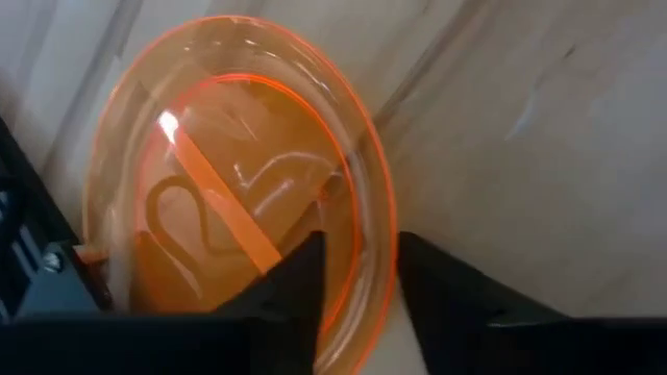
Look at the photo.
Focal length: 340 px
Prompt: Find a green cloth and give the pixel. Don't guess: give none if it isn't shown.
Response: none

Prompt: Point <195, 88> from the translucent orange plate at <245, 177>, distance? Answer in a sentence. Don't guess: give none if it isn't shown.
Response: That's roughly 40 millimeters.

